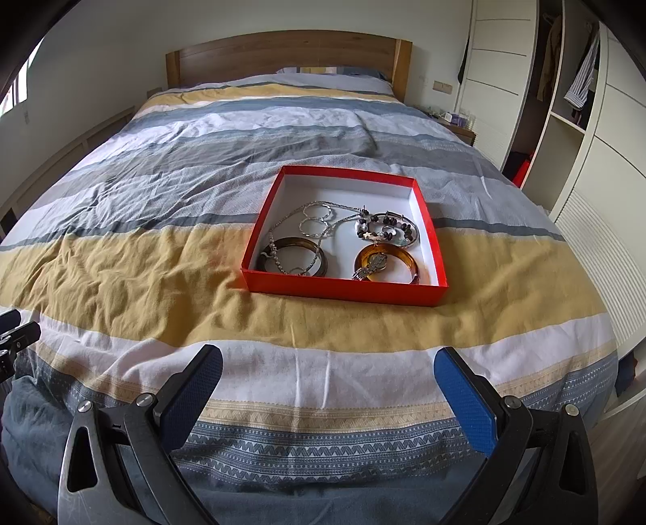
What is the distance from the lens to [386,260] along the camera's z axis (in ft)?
0.93

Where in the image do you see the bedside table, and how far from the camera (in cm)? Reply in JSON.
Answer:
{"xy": [464, 134], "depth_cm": 138.2}

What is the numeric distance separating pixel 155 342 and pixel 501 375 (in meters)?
0.33

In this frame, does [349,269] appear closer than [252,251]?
No

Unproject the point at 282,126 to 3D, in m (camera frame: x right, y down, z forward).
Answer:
(-0.131, -0.423, 0.609)

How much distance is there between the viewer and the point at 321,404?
167mm

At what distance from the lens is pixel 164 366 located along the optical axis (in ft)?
0.55

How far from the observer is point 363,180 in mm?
355

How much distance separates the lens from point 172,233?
28.8 cm

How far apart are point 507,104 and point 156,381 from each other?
185.9cm

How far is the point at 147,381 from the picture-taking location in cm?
15.6

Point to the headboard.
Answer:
[289,57]

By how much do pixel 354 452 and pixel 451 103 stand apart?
2.31 metres

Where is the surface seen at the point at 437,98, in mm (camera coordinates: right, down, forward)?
(881, -1440, 1502)

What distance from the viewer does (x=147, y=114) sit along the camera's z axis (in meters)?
0.93

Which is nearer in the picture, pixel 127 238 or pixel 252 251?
pixel 252 251

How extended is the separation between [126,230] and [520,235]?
2.117ft

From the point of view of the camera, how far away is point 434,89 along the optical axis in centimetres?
144.8

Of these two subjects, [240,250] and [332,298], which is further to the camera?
[240,250]
